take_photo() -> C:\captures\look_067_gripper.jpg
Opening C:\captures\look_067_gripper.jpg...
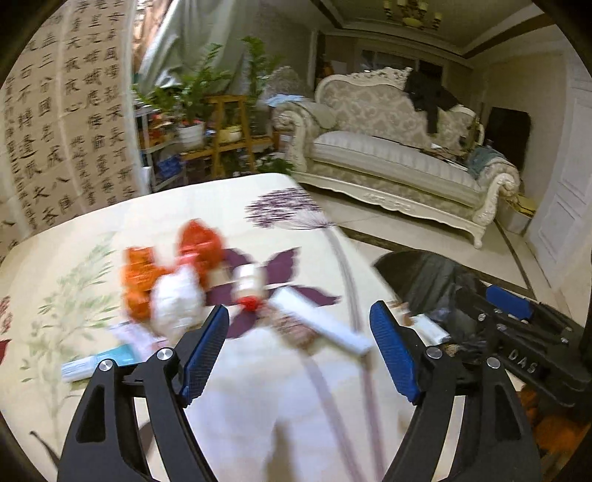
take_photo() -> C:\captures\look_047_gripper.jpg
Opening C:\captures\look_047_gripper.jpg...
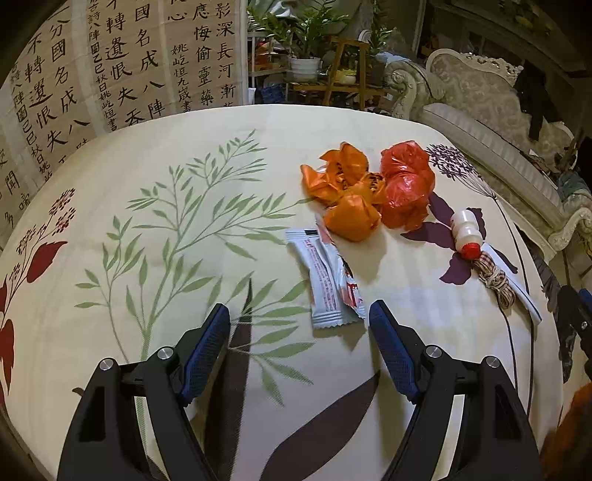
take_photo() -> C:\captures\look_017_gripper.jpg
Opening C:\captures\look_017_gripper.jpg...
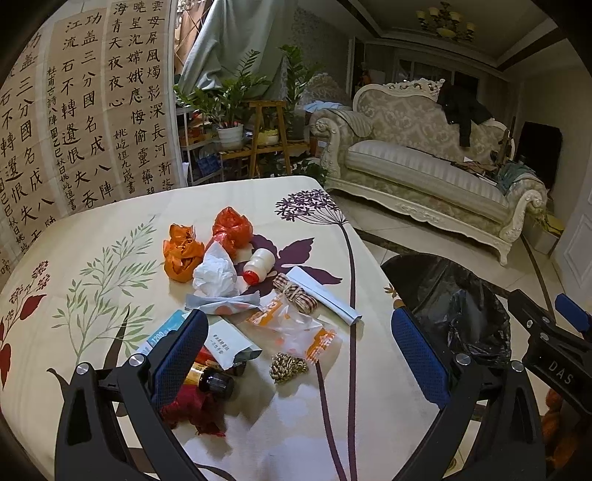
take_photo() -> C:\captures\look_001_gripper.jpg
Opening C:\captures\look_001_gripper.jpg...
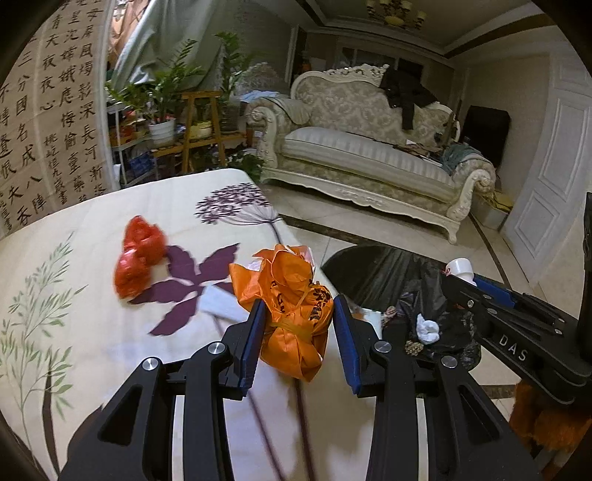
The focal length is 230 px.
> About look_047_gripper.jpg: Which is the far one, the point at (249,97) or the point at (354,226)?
the point at (249,97)
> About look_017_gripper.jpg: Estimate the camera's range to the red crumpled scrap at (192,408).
approx. 11.1 cm
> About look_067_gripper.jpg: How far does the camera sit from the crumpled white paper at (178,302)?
approx. 14.7 cm
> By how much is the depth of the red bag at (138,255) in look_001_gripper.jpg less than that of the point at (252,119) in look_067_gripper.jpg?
95.2 cm
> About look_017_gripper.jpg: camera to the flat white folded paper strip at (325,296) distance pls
approx. 21.2 cm
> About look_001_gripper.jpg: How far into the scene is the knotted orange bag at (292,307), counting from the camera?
approx. 11.3 cm
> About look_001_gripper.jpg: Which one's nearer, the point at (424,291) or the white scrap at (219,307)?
the white scrap at (219,307)
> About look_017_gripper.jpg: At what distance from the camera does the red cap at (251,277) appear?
approx. 22.8 cm
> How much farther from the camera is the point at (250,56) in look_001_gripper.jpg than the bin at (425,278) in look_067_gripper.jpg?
66.1 cm
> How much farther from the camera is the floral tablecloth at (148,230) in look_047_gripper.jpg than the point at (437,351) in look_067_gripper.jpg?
8.4 cm
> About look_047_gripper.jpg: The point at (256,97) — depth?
approx. 110.0 cm
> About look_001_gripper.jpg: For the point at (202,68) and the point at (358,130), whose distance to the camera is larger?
the point at (358,130)
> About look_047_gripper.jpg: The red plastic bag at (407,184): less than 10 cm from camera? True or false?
false
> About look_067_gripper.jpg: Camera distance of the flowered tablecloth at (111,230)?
approx. 26.8 cm
